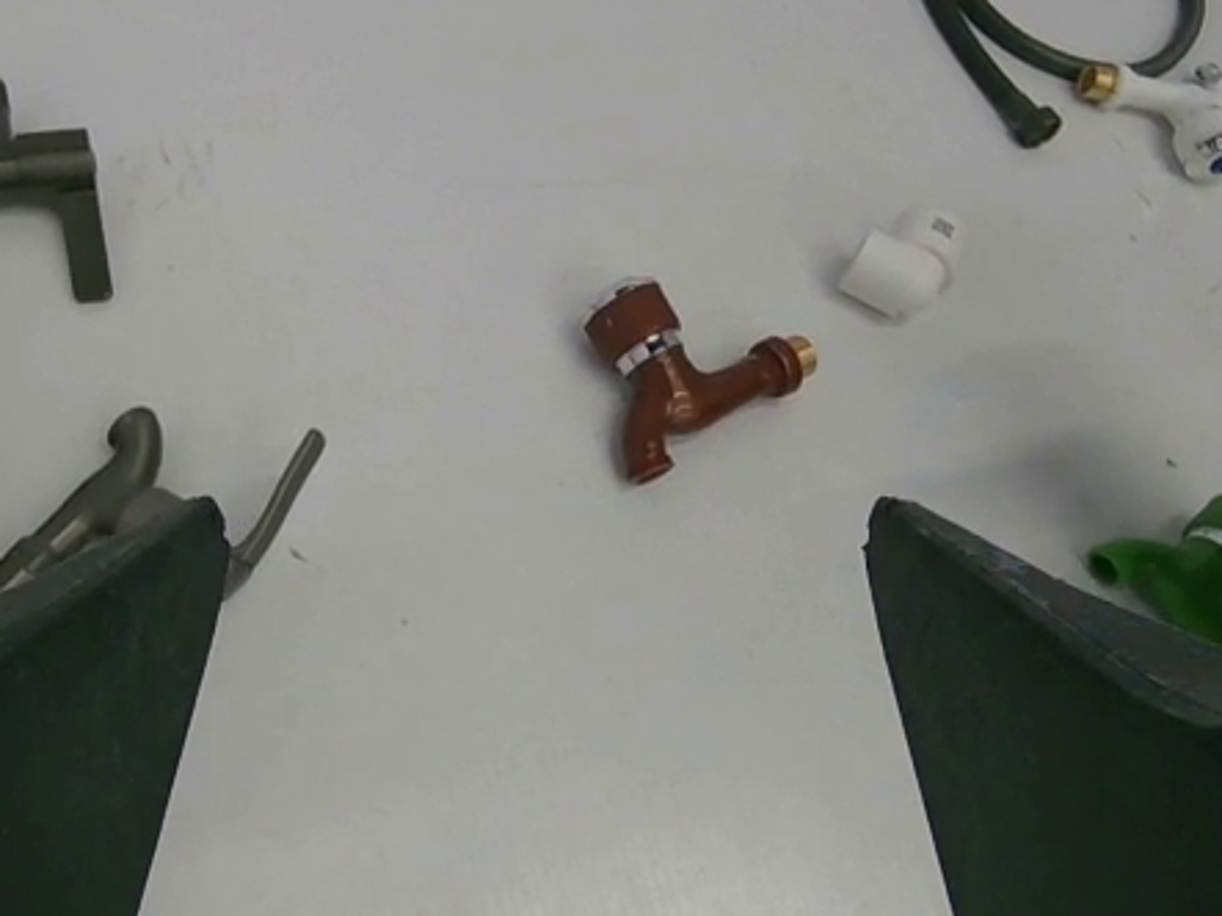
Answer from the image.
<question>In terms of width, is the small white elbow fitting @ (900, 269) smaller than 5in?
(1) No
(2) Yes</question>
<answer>2</answer>
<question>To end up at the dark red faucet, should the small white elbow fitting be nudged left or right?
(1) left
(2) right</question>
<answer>1</answer>
